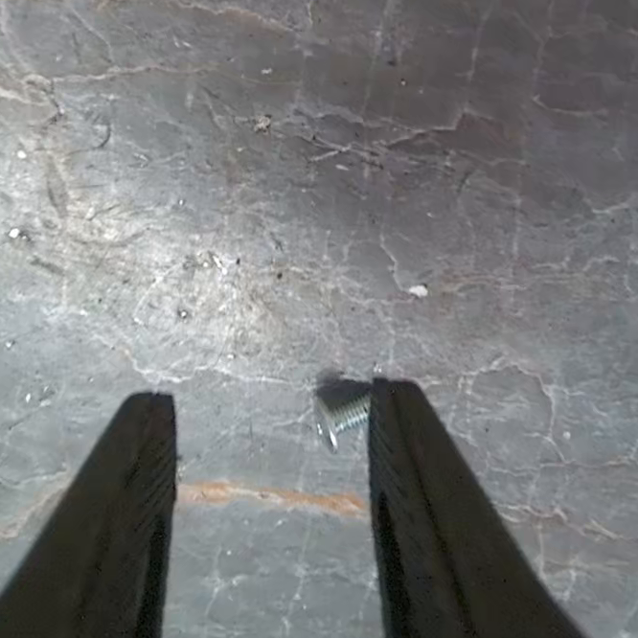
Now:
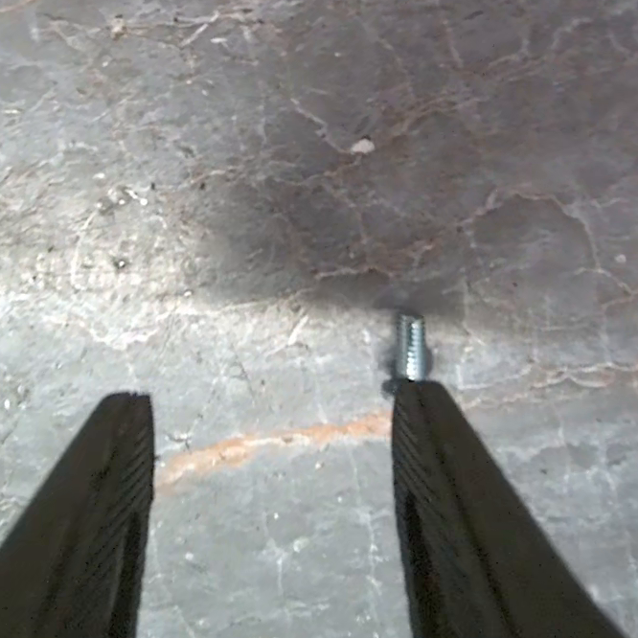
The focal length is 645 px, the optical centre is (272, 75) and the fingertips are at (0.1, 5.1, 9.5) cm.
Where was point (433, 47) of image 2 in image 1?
[501, 237]
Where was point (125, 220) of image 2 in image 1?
[202, 281]
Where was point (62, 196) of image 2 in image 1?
[155, 242]
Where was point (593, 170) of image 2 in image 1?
[574, 366]
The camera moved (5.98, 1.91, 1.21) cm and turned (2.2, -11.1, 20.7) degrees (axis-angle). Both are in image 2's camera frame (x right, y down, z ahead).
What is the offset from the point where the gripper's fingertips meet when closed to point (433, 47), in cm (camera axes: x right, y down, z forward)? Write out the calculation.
Match in image 1: (501, 237)
Lens distortion: small
Without the rotation = (501, 237) rotated by (-2.2, 11.1, -20.7) degrees = (709, 155)
Parallax in x = 709 - 433 = 276 px
Pixels from centre = 709 - 272 = 437 px
Depth = (focal length × move right - pixels from centre × move ahead) / parallax = (645 × 5.98 - 437 × 1.21) / 276 = (3857.1 - 528.77) / 276 = 3328.33 / 276 = 12.1 cm
Right of the camera = (x - centre x) × depth / focal length = (433 - 272) × 12.1 / 645 = 3.0 cm
Down from the camera = (y - centre y) × depth / focal length = (47 - 75) × 12.1 / 645 = -0.5 cm
From the fingertips = (right, down, depth) - fingertips = (3.0, -0.5, 12.1) - (0.1, 5.1, 9.5) = (2.9, -5.6, 2.6) cm
Would the fingertips close on that exact spot? no
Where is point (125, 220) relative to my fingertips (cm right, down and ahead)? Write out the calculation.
Match in image 1: (202, 281)
Lens distortion: small
Without the rotation = (202, 281) rotated by (-2.2, 11.1, -20.7) degrees = (408, 299)
Parallax in x = 408 - 125 = 283 px
Pixels from centre = 408 - 272 = 136 px
Depth = (focal length × move right - pixels from centre × move ahead) / parallax = (645 × 5.98 - 136 × 1.21) / 283 = (3857.1 - 164.56) / 283 = 3692.54 / 283 = 13.0 cm
Right of the camera = (x - centre x) × depth / focal length = (125 - 272) × 13.0 / 645 = -3.0 cm
Down from the camera = (y - centre y) × depth / focal length = (220 - 75) × 13.0 / 645 = 2.9 cm
From the fingertips = (right, down, depth) - fingertips = (-3.0, 2.9, 13.0) - (0.1, 5.1, 9.5) = (-3.1, -2.2, 3.5) cm
Would the fingertips close on that exact spot? no
